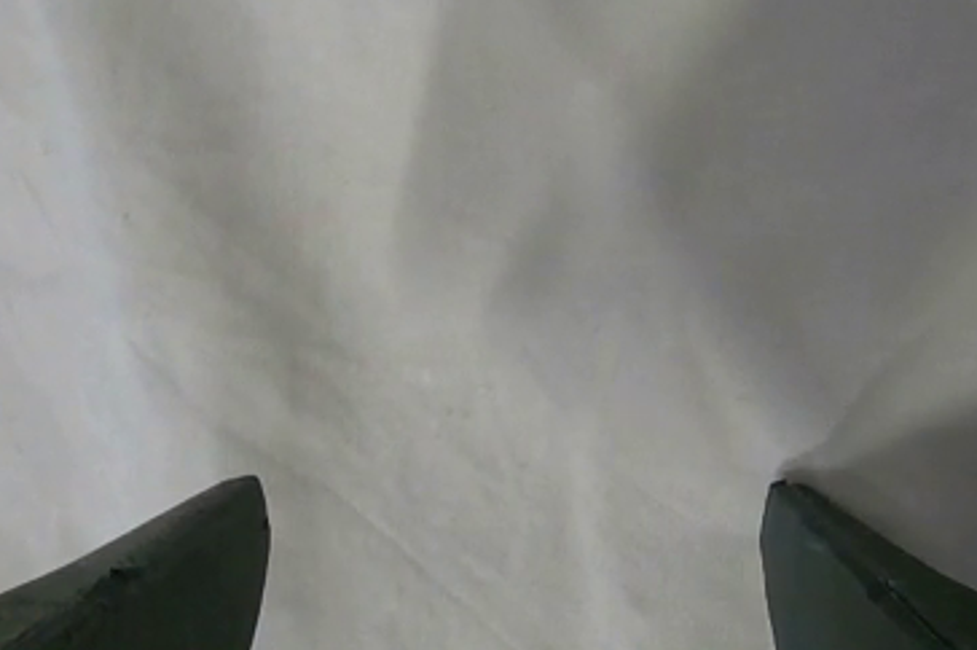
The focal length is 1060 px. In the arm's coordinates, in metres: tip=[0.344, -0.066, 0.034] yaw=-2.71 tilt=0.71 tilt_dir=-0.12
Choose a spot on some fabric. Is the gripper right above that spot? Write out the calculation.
Fabric: pixel (508, 149)
Going straight down, the gripper lands at: (600, 442)
Offset right in the picture ~ -0.016 m
Offset up in the picture ~ 0.044 m
Picture right, in the arm's axes = (cos(yaw), sin(yaw)) = (cos(-2.71), sin(-2.71)) = (-0.908, -0.418)
Picture up, in the arm's axes = (-sin(yaw), cos(yaw)) = (0.418, -0.908)
Move = offset right * picture right + offset up * picture up = -0.016 * (-0.908, -0.418) + 0.044 * (0.418, -0.908) = (0.033, -0.033) m
Goal = tip + move = (0.344, -0.066) + (0.033, -0.033) = (0.377, -0.099) m
Length of the move = sqrt(0.033**2 + (-0.033)**2) = 0.047 m
Lined up (within 0.02 m)? 0.047 >= 0.02, so no
